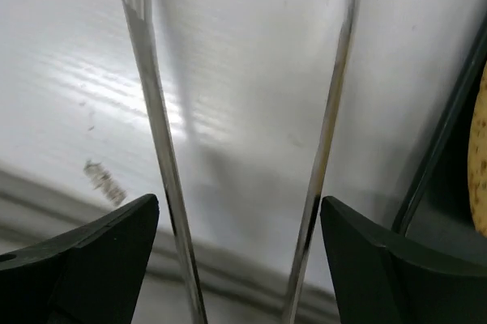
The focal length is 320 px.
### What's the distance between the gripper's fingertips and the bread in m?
About 0.130 metres.

